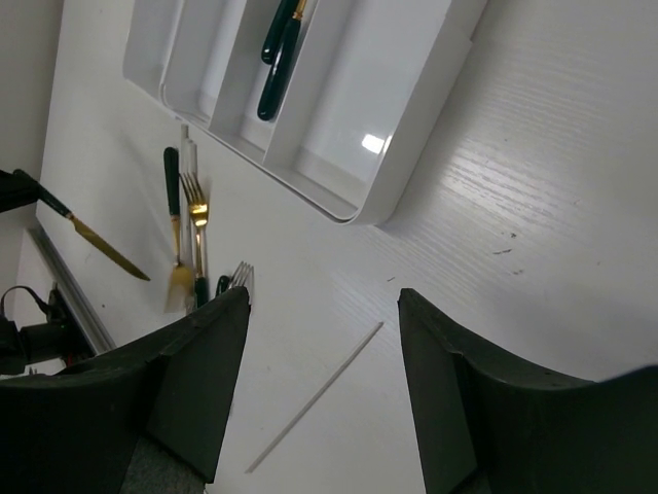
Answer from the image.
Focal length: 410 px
1. From the camera's view, to which side is the gripper displaced from the gold fork at 197,205, left or right?
right
2. Coming at the gold fork at 197,205 from the side opposite the gripper: is that from the right or left in the image?
left
